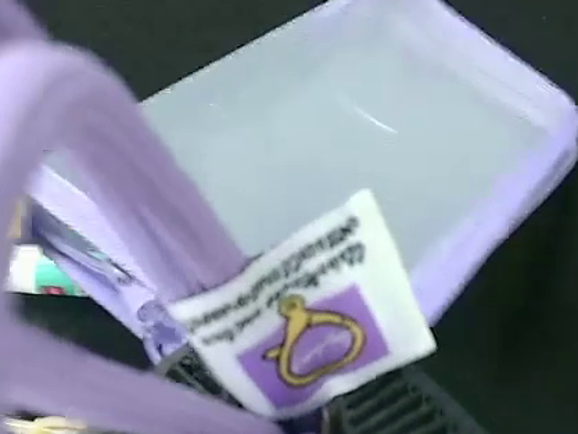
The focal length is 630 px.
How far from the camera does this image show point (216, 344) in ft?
0.32

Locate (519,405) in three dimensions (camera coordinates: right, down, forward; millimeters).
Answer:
(100, 82, 268)

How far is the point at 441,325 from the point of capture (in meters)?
0.28

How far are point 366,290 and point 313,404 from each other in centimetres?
2.2

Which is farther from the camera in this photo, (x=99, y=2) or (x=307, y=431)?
(x=99, y=2)

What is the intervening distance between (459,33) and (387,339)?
0.25m

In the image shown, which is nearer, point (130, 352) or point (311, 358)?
point (311, 358)

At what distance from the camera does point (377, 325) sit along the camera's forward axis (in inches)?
3.93

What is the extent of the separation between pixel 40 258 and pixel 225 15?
0.15 meters

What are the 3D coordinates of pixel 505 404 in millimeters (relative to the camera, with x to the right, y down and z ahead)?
(94, 82, 269)

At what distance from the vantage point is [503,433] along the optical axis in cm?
26.6

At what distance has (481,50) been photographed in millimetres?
308

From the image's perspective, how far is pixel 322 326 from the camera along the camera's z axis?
0.10 meters

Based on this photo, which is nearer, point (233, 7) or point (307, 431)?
point (307, 431)

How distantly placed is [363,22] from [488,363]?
0.17 m

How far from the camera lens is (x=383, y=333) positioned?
0.330ft

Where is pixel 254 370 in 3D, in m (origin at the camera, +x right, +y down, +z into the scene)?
(-0.005, 0.024, 0.099)

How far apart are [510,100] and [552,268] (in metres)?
0.08

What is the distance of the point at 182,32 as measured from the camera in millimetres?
322

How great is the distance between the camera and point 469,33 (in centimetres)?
31.0

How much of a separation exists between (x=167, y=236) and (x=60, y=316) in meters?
0.22
